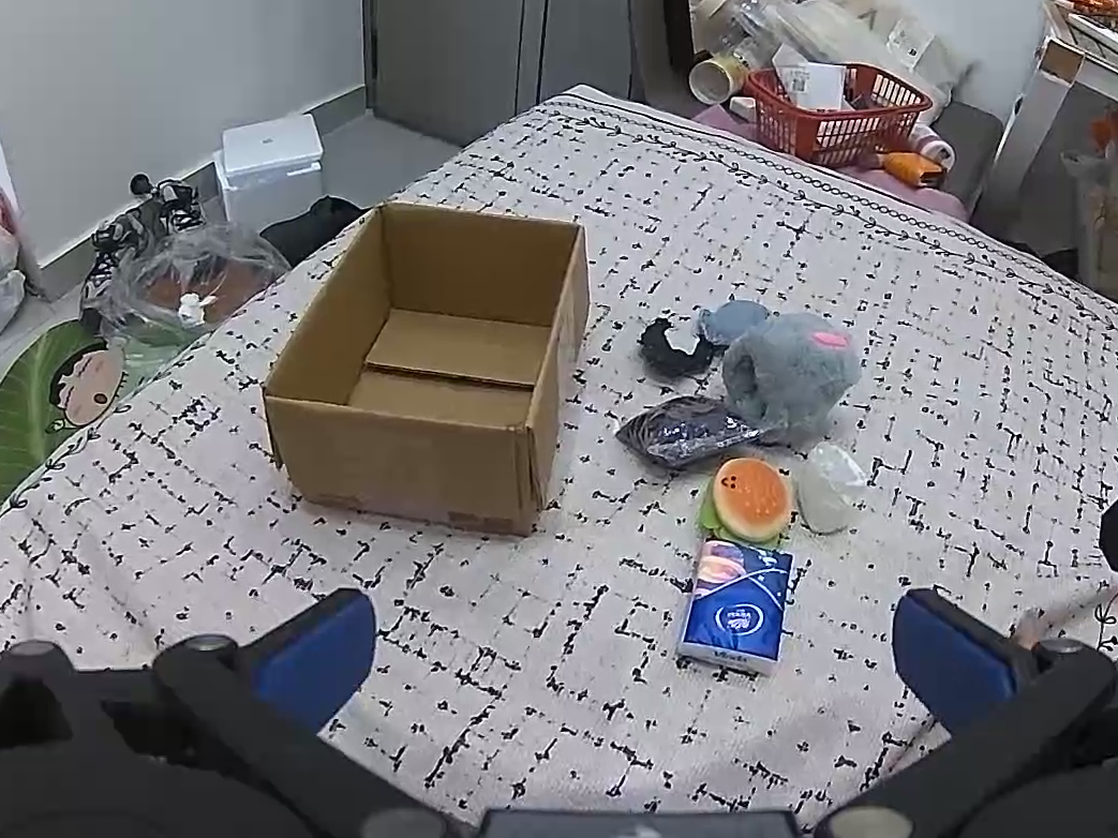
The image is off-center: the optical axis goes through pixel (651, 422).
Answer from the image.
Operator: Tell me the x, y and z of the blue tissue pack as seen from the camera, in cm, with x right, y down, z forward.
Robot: [5.3, 10.4, 41.2]
